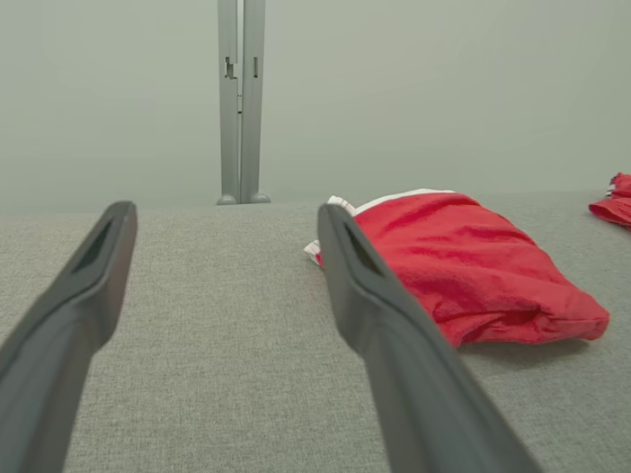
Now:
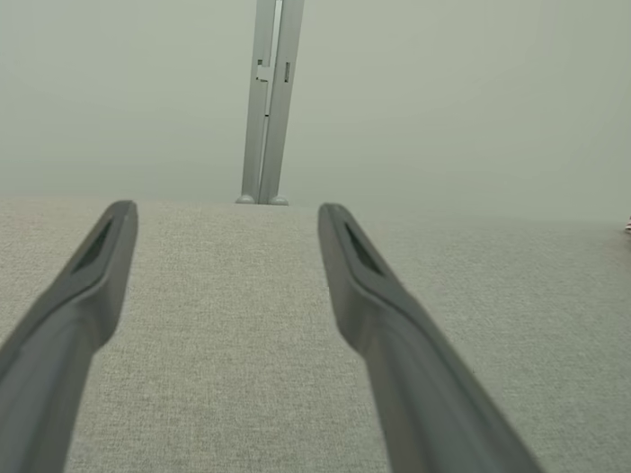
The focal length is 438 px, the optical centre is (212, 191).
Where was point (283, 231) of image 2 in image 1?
[259, 231]
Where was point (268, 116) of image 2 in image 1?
[240, 113]
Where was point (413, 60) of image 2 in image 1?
[381, 44]
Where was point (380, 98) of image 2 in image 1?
[351, 85]
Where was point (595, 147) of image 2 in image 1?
[570, 115]
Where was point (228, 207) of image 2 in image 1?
[206, 210]
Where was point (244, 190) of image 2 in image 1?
[225, 189]
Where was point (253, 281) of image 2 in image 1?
[226, 286]
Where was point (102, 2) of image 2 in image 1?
[59, 12]
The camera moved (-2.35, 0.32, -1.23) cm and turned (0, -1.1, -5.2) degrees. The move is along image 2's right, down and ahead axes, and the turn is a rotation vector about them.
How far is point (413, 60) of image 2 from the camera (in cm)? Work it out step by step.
Match in image 1: (381, 44)
Lens distortion: small
With the camera's turn undone = (381, 44) rotated by (0, 1.1, 5.2) degrees = (404, 59)
Shift in x = 404 − 413 = -9 px, too small to triangulate
Depth by eye ≈ 78.0 cm
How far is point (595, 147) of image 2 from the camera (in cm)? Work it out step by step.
Match in image 1: (570, 115)
Lens distortion: too large to triangulate
Depth by eye ≈ 85.7 cm
